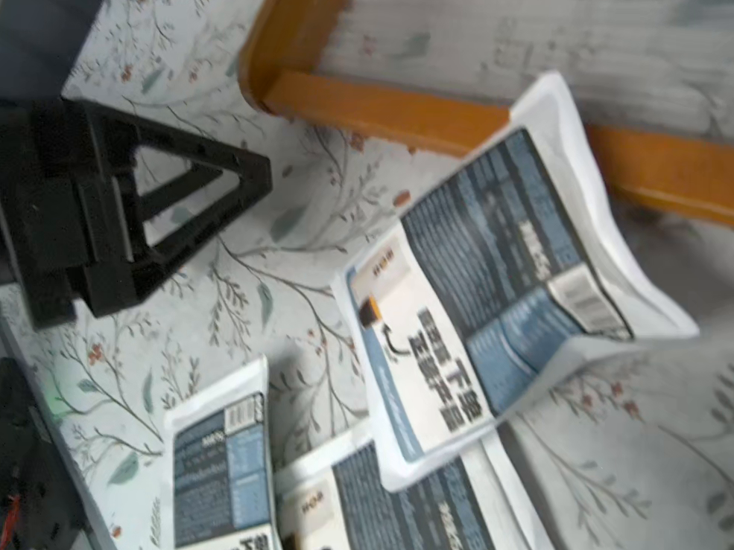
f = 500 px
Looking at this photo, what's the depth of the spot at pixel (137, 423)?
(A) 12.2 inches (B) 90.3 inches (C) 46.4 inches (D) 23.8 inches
A
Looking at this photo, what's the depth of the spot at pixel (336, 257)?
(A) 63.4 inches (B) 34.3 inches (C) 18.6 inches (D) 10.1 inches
D
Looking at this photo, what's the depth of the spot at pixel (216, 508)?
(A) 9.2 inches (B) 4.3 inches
A
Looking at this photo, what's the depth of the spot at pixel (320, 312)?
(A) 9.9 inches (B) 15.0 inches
A
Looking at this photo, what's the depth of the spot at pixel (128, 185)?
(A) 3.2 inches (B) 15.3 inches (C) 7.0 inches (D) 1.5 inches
C
